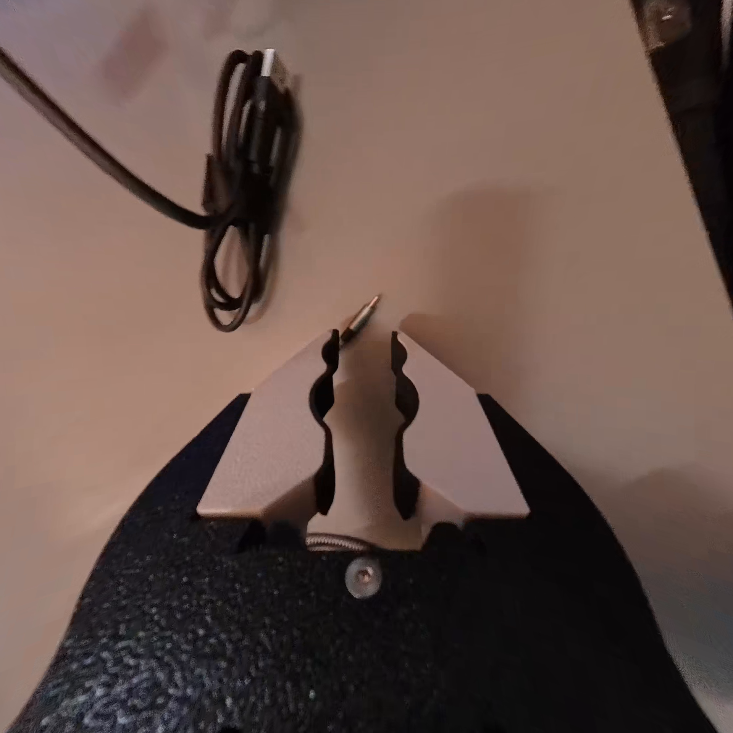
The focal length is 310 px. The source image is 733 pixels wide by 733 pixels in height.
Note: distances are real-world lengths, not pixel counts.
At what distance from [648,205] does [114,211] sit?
286 mm

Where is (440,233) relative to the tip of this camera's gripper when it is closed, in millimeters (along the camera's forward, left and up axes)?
(11, -40, 56)

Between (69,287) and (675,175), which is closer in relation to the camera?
(675,175)

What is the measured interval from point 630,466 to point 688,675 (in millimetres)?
130

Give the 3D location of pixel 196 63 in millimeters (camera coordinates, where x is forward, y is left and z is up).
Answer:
(164, 91, 162)

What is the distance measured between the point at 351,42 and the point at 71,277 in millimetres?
203

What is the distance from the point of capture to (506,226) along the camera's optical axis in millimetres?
161

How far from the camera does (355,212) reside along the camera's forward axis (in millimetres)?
166

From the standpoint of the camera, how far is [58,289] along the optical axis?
18.3 cm

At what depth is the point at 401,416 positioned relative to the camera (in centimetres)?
17.5

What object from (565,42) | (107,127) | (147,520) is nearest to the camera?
(147,520)

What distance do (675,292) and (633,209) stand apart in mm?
48

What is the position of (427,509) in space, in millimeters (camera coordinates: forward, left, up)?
(70, -14, -33)

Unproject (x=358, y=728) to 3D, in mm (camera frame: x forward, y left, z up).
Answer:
(37, 1, -43)

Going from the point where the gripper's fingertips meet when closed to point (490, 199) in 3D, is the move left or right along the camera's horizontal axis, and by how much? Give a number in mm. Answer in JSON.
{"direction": "right", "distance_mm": 65}

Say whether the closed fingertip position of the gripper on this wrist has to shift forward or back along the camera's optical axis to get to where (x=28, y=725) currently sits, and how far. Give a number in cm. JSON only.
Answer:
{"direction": "back", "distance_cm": 11.3}

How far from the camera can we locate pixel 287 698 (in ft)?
0.127

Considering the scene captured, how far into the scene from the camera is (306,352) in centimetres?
11.7

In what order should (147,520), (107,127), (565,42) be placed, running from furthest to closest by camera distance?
(107,127)
(565,42)
(147,520)

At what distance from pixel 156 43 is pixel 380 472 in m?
0.265

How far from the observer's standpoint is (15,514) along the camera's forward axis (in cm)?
19.9

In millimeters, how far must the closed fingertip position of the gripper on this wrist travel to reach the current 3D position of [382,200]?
76

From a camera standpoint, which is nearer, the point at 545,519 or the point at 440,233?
the point at 545,519

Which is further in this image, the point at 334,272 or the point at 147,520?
the point at 334,272

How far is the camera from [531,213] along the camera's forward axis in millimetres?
159

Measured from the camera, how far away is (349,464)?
180 millimetres

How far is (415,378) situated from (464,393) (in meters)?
0.016
